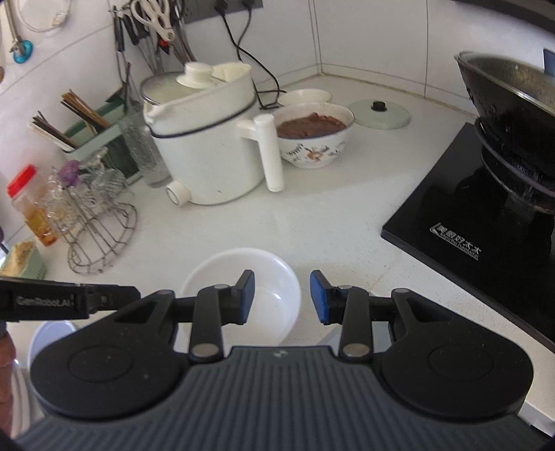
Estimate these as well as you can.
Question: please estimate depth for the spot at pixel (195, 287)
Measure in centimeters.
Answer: Around 24.3cm.

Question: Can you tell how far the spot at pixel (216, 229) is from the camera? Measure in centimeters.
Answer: Around 35.4cm.

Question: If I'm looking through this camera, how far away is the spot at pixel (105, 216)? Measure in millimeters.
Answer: Around 415mm.

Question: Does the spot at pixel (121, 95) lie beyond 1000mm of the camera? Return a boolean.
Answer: False

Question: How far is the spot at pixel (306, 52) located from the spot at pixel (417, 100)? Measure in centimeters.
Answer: Around 41.3cm.

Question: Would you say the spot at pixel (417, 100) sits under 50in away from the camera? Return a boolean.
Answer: True

